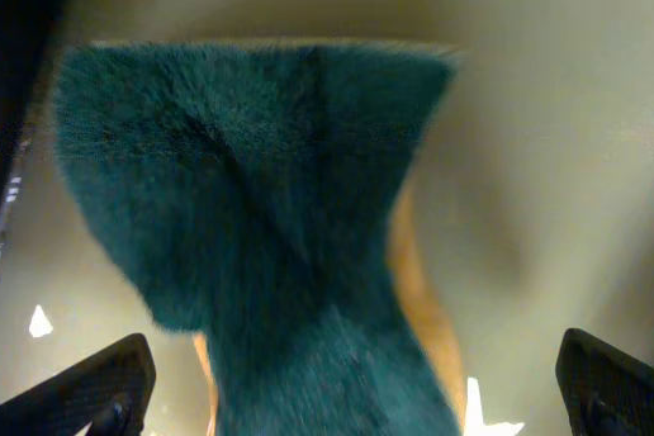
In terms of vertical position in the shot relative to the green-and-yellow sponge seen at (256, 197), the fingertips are further down.
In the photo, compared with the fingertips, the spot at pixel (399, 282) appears higher.
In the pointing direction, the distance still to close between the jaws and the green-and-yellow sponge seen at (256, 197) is 1.8 centimeters.
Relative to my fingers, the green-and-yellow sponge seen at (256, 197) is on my left.
